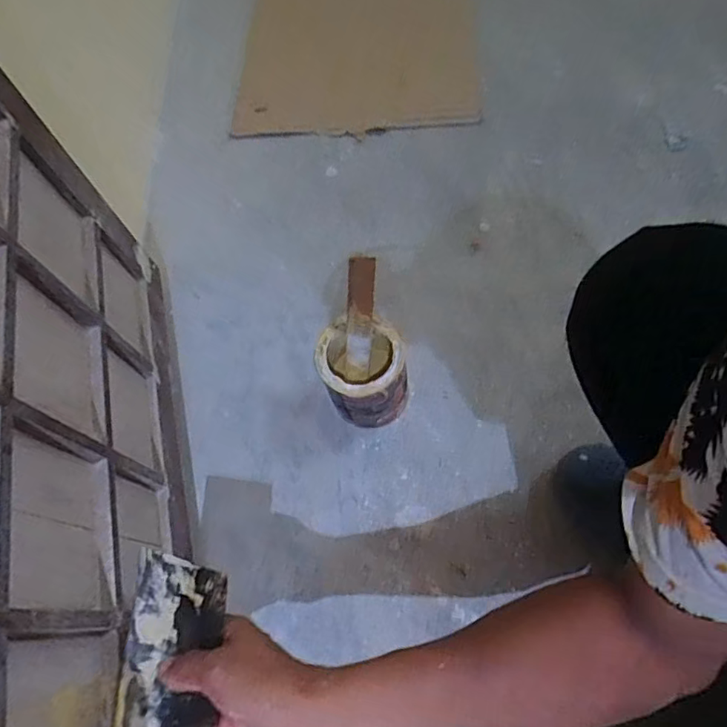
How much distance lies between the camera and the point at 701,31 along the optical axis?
31.66 inches

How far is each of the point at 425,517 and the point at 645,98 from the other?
0.808m

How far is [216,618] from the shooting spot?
399 mm

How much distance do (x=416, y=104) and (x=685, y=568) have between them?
79.0cm

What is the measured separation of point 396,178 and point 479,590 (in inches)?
24.07

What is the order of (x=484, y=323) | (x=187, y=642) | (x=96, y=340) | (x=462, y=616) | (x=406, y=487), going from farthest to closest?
(x=484, y=323), (x=406, y=487), (x=462, y=616), (x=96, y=340), (x=187, y=642)

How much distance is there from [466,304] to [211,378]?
37.9 centimetres

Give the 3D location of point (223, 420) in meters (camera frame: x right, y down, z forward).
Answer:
(-0.191, 0.077, 0.746)

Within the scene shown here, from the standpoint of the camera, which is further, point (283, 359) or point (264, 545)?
point (283, 359)

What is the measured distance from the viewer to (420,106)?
2.907 ft

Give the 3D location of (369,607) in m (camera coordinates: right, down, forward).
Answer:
(0.007, 0.282, 0.634)

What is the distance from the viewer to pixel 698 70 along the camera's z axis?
891 millimetres

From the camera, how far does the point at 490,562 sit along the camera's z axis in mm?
643

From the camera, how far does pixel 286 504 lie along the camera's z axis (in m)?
0.694

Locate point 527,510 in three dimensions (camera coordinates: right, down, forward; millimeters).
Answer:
(197, 175, 655)

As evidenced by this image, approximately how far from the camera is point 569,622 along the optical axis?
0.378 meters

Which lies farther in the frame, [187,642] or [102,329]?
[102,329]

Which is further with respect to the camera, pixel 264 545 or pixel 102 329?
pixel 264 545

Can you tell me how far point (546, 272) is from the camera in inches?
33.39

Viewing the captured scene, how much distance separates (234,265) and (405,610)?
54.0cm

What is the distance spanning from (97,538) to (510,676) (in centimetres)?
35.0

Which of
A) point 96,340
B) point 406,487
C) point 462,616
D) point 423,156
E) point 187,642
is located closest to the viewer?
point 187,642

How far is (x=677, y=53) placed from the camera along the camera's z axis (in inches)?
32.69
